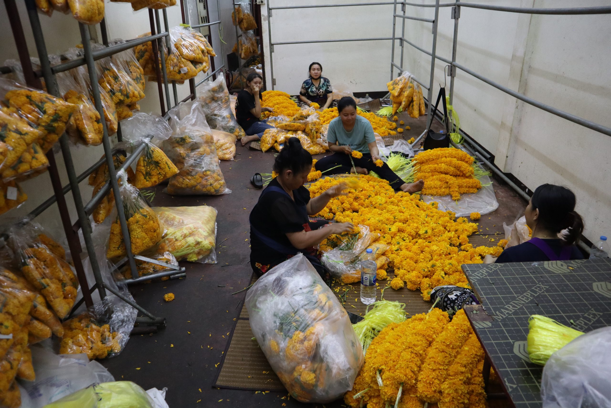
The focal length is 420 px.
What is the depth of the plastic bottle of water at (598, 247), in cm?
313.9
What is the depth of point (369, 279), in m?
2.93
